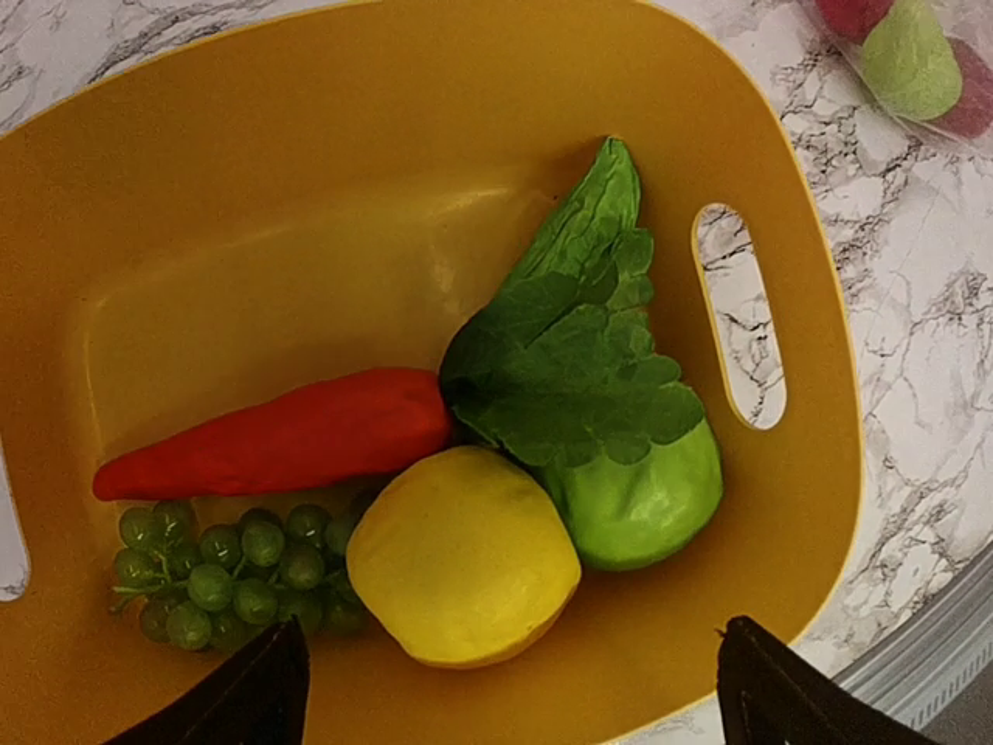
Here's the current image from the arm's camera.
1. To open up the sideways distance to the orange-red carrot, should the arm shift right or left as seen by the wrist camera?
right
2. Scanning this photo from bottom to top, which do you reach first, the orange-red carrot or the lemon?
the lemon
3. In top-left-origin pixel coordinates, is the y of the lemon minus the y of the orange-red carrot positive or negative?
positive
